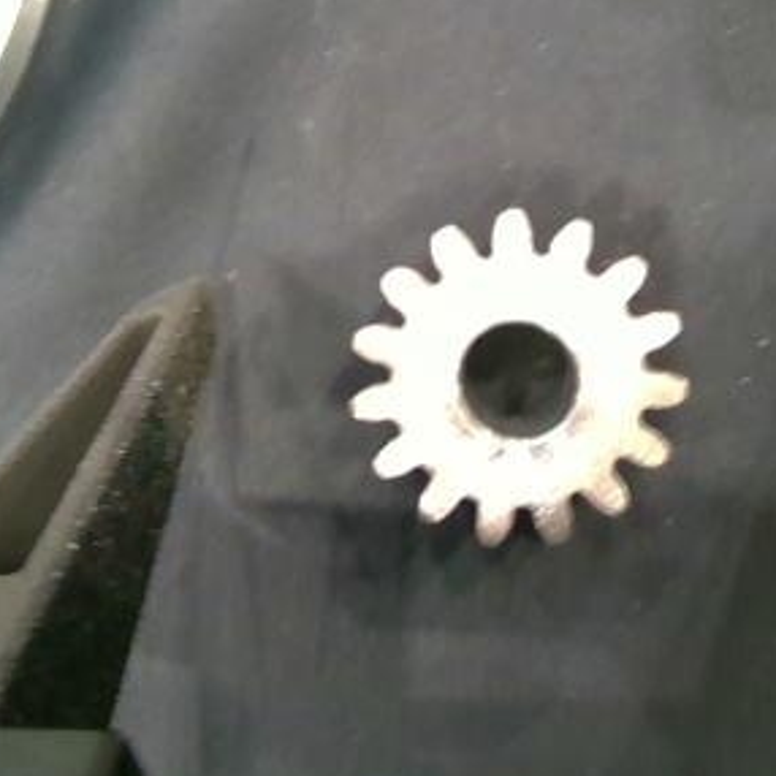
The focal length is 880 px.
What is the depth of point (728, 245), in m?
0.131
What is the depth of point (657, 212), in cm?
13.1
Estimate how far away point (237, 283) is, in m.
0.135
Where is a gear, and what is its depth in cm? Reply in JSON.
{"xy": [519, 389], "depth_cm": 13.1}
